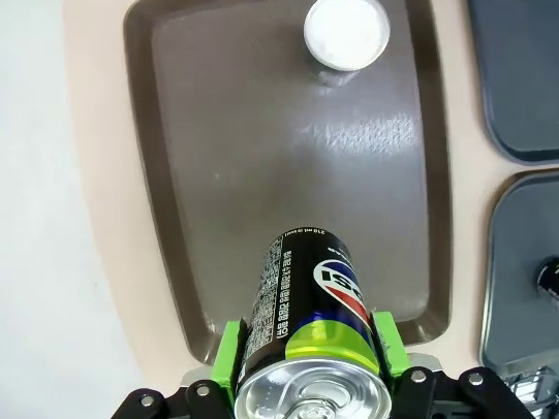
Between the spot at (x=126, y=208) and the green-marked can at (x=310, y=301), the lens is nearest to the green-marked can at (x=310, y=301).
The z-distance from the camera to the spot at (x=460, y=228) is 14.2 inches.
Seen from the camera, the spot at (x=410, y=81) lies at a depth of 12.8 inches.
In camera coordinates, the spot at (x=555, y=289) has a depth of 12.8 inches.
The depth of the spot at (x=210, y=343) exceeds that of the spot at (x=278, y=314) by 11.0 inches.
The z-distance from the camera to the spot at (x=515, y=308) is 14.9 inches.
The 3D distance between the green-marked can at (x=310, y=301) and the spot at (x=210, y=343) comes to 12.5 inches.
